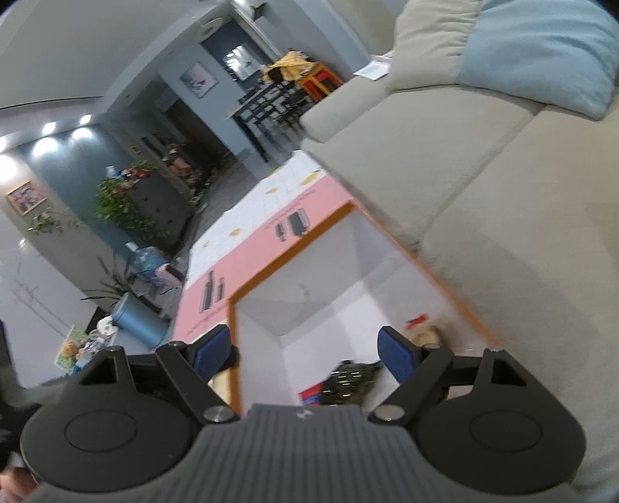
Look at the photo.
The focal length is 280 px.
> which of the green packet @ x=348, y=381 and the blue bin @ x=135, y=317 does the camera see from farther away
The blue bin.
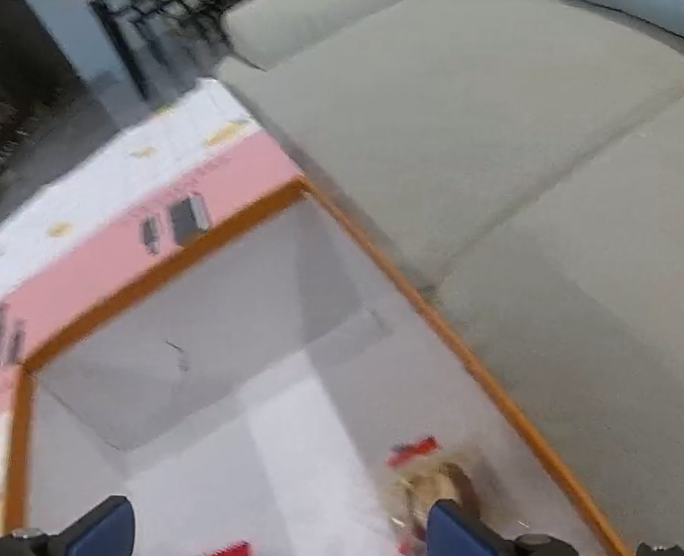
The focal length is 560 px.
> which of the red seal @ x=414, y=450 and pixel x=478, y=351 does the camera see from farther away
Pixel x=478, y=351.
